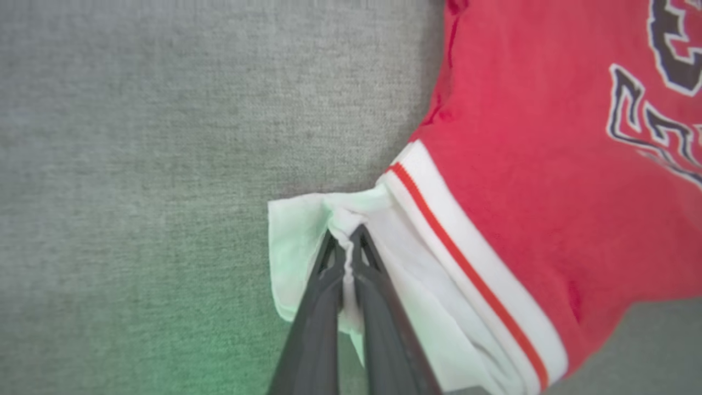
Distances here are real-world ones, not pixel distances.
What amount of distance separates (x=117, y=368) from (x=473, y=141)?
16.5 centimetres

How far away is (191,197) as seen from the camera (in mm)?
97

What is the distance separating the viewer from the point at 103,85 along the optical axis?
95 mm

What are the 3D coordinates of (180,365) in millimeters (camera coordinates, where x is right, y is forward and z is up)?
(-63, 97, -65)

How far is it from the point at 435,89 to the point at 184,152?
3.94 inches

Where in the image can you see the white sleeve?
(296, 236)

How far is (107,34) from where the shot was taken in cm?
9.7

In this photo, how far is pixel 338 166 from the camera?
10.3cm

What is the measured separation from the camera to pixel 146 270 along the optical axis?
9.5 centimetres

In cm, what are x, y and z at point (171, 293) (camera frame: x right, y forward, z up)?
(-6.5, 9.6, -3.7)

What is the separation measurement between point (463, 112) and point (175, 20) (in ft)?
0.393

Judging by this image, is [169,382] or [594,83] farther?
[594,83]

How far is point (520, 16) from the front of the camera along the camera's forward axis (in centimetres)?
11.9

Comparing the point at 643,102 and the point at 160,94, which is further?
the point at 643,102

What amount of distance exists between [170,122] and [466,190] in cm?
11.8

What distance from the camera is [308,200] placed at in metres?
0.099

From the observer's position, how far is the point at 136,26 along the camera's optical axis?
98mm
